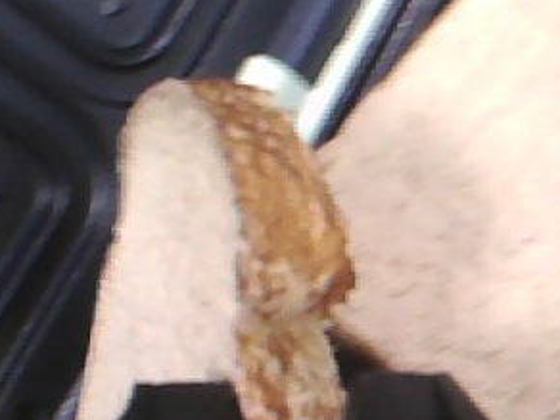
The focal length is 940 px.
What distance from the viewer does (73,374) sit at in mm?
234

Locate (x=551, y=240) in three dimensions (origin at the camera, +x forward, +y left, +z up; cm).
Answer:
(16.6, -4.7, -0.5)

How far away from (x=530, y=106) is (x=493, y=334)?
49 mm

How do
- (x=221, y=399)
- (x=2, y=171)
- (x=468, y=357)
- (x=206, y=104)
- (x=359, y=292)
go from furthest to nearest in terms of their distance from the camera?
(x=2, y=171)
(x=359, y=292)
(x=468, y=357)
(x=206, y=104)
(x=221, y=399)

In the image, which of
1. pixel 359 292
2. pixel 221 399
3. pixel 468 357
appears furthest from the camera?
pixel 359 292

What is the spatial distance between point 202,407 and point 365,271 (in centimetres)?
8.9

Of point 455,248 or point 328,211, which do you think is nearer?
point 328,211

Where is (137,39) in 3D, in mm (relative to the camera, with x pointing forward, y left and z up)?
(240, 37, 44)

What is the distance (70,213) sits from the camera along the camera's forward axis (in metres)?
0.233

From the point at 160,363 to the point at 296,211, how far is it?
0.036 meters

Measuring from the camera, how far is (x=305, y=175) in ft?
0.408

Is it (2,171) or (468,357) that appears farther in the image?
(2,171)

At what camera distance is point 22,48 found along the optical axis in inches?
8.86

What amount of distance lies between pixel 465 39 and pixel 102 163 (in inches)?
3.68

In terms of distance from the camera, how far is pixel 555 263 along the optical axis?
16.3 centimetres

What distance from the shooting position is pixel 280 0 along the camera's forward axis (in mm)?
259

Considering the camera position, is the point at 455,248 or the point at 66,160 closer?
the point at 455,248

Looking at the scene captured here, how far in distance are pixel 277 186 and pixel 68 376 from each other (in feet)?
0.440

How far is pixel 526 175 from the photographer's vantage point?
0.177 m

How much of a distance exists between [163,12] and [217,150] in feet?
0.423

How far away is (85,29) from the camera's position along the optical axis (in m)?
0.233

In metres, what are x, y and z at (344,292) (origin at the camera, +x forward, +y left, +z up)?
(0.124, -0.008, -0.011)

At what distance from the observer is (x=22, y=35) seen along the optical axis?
22.5 cm
